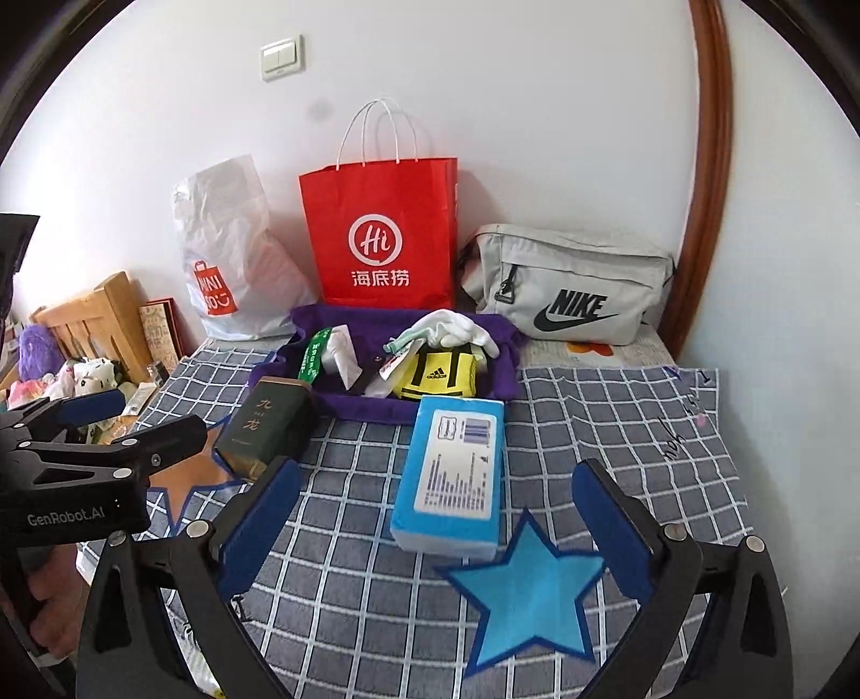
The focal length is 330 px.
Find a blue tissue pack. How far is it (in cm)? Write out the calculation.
Position in the image: (457, 463)
Edge pixels: (402, 472), (503, 482)
Span in the image = sqrt((503 - 402)**2 + (482 - 472)**2) = 101 px
True span ~ 9.1 cm
Depth = focal length * true span / span in the image = 330 * 9.1 / 101 = 29.7 cm
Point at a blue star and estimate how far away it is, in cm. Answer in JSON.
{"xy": [530, 592], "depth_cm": 23.6}
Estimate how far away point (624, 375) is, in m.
0.457
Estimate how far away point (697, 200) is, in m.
0.438
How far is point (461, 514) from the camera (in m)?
0.252
